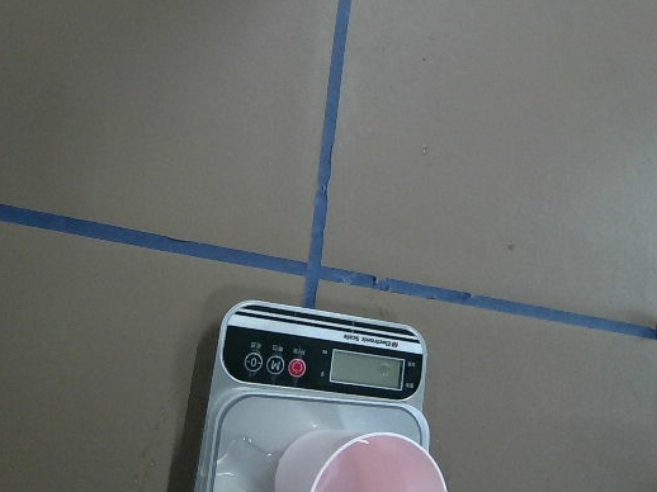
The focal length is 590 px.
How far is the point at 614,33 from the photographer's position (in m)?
0.563

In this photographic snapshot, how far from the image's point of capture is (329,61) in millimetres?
446

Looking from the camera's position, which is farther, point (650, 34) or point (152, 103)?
point (650, 34)

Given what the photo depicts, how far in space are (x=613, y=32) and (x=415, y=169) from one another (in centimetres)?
26.9

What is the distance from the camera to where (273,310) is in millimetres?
383

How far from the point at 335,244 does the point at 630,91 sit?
34.3 cm

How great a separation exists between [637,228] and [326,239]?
30.3 cm

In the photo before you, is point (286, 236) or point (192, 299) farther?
point (286, 236)

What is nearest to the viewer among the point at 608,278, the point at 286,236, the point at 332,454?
the point at 332,454

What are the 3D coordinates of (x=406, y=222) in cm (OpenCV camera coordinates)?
(5.9, -1.8, 45.1)

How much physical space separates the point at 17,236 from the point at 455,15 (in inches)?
14.87

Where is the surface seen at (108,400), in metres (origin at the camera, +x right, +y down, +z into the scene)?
(-0.133, 0.093, 0.357)

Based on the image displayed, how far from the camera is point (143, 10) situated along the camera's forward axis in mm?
398

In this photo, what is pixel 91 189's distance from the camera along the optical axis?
0.370 metres

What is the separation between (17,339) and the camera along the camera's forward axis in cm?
34.3

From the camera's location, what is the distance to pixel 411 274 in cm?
44.6

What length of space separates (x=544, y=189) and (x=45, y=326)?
397 millimetres

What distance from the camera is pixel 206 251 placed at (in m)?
0.392

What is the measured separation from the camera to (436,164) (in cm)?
46.8

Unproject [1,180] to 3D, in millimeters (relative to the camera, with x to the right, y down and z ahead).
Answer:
(-197, -39, 352)

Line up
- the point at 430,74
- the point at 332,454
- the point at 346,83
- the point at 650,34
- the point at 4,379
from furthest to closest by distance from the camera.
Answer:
the point at 650,34 > the point at 430,74 > the point at 346,83 > the point at 4,379 > the point at 332,454

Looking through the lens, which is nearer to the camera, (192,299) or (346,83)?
(192,299)

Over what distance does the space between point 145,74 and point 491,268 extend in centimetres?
29.7
